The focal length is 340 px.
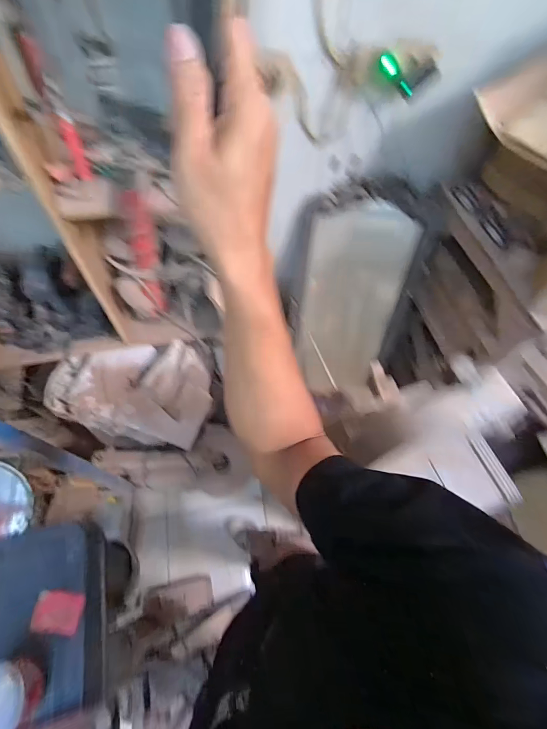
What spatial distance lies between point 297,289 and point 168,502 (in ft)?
3.221

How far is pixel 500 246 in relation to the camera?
963 mm

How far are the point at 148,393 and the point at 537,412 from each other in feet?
5.113

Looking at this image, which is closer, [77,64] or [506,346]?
[77,64]

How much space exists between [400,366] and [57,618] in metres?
1.372

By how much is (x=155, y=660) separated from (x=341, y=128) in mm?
1468

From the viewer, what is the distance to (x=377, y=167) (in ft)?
3.195

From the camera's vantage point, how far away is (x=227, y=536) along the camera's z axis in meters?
1.349

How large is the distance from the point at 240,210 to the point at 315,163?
0.925 metres

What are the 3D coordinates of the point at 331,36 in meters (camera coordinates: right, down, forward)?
(0.129, -0.724, 0.758)

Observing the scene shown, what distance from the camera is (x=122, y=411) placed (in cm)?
107.3

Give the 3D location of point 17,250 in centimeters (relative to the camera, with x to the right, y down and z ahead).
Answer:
(-77.9, -34.8, 104.4)

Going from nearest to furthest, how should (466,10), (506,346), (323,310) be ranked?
(466,10)
(506,346)
(323,310)

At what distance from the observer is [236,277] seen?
0.253 m

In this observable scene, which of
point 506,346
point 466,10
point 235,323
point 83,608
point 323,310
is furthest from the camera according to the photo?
point 323,310

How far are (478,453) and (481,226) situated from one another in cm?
65.7

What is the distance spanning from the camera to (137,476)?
1345 millimetres

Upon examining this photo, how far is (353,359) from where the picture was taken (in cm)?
211.3

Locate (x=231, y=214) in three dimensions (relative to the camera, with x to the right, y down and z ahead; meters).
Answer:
(-0.028, -0.098, 0.224)

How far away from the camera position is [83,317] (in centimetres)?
106.7

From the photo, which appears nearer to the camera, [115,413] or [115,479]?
[115,413]

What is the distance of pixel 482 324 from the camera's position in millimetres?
1085
